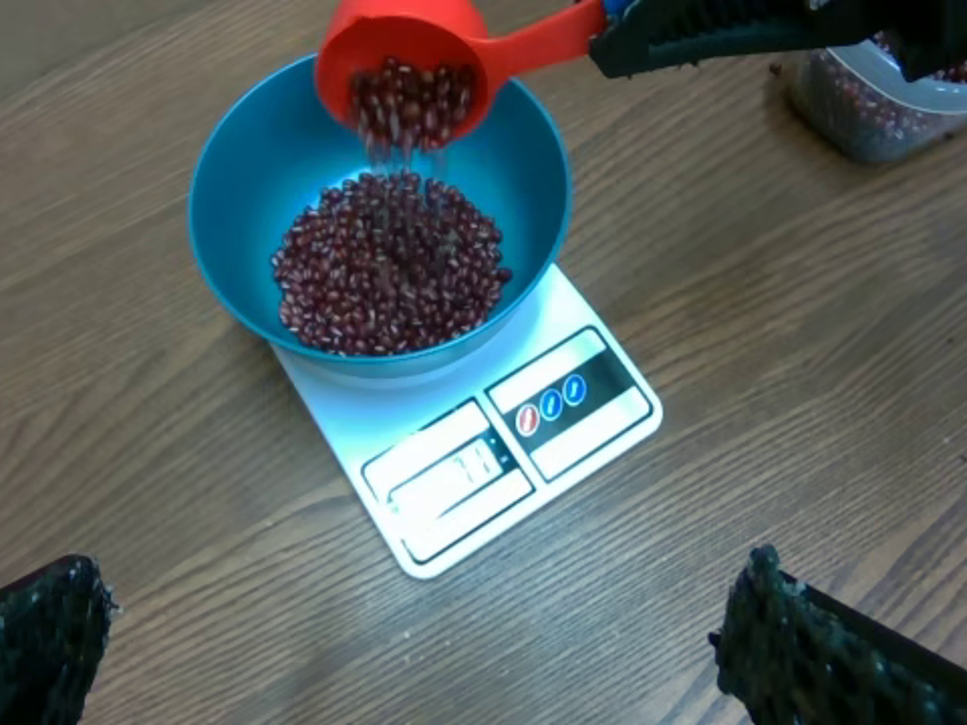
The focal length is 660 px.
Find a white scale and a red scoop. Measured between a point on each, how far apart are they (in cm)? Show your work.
White scale: pixel (484, 454), depth ≈ 32.3 cm
Red scoop: pixel (405, 71), depth ≈ 23.6 cm
Gap across the image ≈ 15.4 cm
Depth gap = 32.3 - 23.6 = 8.7 cm
Total distance = √(gap across the image² + depth gap²) = √(15.4² + 8.7²) = 17.7 cm
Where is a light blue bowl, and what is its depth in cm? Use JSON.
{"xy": [232, 170], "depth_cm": 31.3}
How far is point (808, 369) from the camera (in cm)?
34.7
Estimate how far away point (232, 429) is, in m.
0.36
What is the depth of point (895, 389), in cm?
34.0
